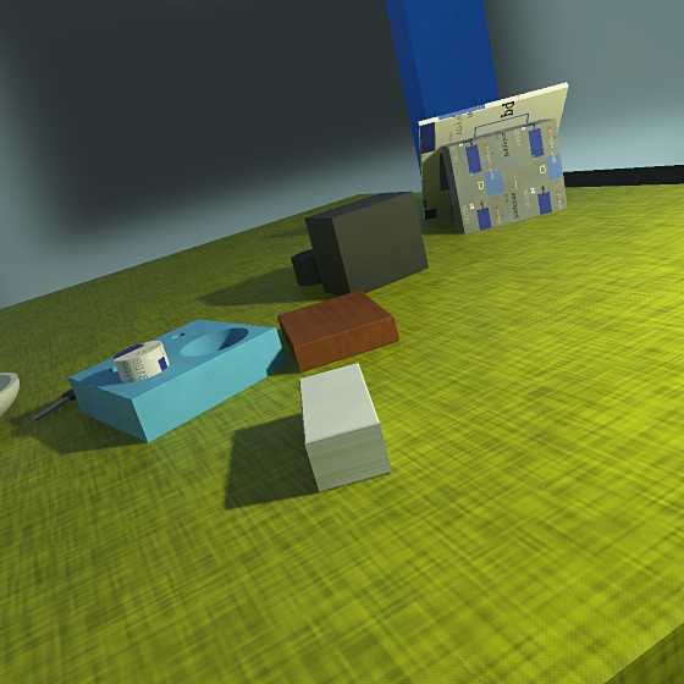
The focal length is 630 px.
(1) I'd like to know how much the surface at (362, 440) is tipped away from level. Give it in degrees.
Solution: 90°
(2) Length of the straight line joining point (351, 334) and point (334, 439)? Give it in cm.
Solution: 16 cm
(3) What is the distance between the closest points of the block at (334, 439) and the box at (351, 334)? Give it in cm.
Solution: 8 cm
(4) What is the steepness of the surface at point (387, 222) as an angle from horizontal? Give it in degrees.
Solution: 90°
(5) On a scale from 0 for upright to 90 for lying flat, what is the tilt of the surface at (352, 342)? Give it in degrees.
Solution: 0°
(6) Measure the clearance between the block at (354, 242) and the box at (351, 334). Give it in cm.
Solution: 5 cm
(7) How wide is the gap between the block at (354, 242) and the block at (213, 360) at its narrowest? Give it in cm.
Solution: 13 cm
